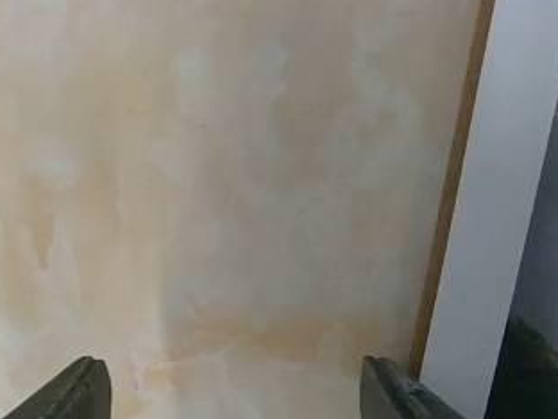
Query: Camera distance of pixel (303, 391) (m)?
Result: Approximately 0.160 meters.
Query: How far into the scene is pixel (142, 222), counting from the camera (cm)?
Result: It's about 17.4 centimeters away.
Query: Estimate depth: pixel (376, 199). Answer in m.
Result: Somewhere near 0.147 meters.
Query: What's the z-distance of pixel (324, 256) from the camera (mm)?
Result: Looks like 154 millimeters.
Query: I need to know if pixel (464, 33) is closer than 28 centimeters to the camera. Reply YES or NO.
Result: YES
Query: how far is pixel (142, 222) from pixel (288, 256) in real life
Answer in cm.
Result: About 3.8 centimeters, straight-line.
